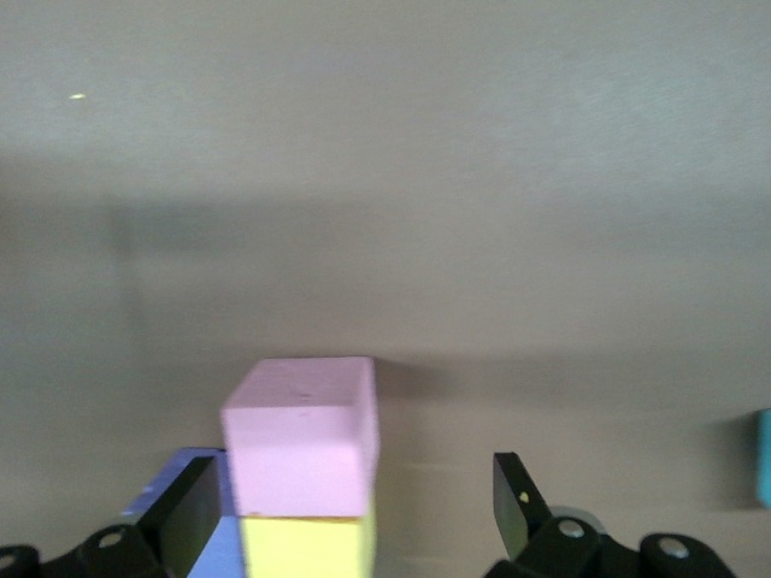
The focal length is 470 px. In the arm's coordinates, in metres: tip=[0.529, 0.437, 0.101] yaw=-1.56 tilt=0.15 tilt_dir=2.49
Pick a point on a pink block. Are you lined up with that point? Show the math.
Pink block: at (301, 416)
Going straight down, the gripper lands at: (384, 354)
Offset right in the picture: about -0.031 m
Offset up in the picture: about -0.005 m
Picture right, in the arm's axes = (cos(yaw), sin(yaw)) = (cos(-1.56), sin(-1.56)) = (0.011, -1.000)
Picture up, in the arm's axes = (-sin(yaw), cos(yaw)) = (1.000, 0.011)
Move = offset right * picture right + offset up * picture up = -0.031 * (0.011, -1.000) + (-0.005) * (1.000, 0.011) = (-0.005, 0.031) m
Target = tip + move = (0.529, 0.437) + (-0.005, 0.031) = (0.524, 0.468) m
Length of the move = sqrt((-0.005)^2 + 0.031^2) = 0.031 m
Lined up (within 0.02 m)? 0.031 >= 0.02, so no
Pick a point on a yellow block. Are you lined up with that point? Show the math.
Yellow block: at (282, 547)
Going straight down, the gripper lands at: (384, 354)
Offset right in the picture: about -0.043 m
Offset up in the picture: about -0.071 m
Picture right, in the arm's axes = (cos(yaw), sin(yaw)) = (cos(-1.56), sin(-1.56)) = (0.011, -1.000)
Picture up, in the arm's axes = (-sin(yaw), cos(yaw)) = (1.000, 0.011)
Move = offset right * picture right + offset up * picture up = -0.043 * (0.011, -1.000) + (-0.071) * (1.000, 0.011) = (-0.071, 0.042) m
Target = tip + move = (0.529, 0.437) + (-0.071, 0.042) = (0.458, 0.479) m
Length of the move = sqrt((-0.071)^2 + 0.042^2) = 0.082 m
Lined up (within 0.02 m)? 0.082 >= 0.02, so no
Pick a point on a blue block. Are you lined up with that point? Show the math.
Blue block: at (221, 560)
Going straight down, the gripper lands at: (384, 354)
Offset right in the picture: about -0.080 m
Offset up in the picture: about -0.092 m
Picture right, in the arm's axes = (cos(yaw), sin(yaw)) = (cos(-1.56), sin(-1.56)) = (0.011, -1.000)
Picture up, in the arm's axes = (-sin(yaw), cos(yaw)) = (1.000, 0.011)
Move = offset right * picture right + offset up * picture up = -0.080 * (0.011, -1.000) + (-0.092) * (1.000, 0.011) = (-0.093, 0.079) m
Target = tip + move = (0.529, 0.437) + (-0.093, 0.079) = (0.436, 0.516) m
Length of the move = sqrt((-0.093)^2 + 0.079^2) = 0.122 m
Lined up (within 0.02 m)? 0.122 >= 0.02, so no
